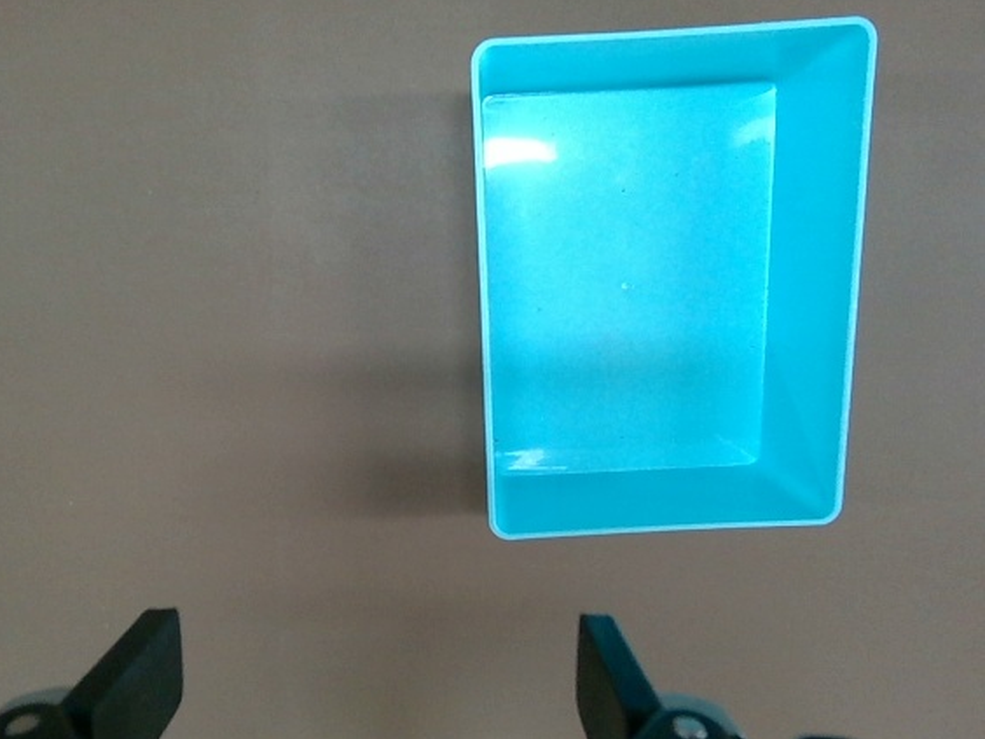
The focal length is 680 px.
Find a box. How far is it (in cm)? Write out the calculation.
Position in the image: (819, 276)
Edge pixels: (672, 32), (693, 528)
Size in the image = sqrt((693 - 672)^2 + (528 - 32)^2) = 496 px
Physical size ≈ 31.6 cm
Depth = focal length * physical size / size in the image = 680 * 31.6 / 496 = 43.3 cm
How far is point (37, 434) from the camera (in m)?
0.56
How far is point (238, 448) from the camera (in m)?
0.56
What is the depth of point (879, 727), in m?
0.60
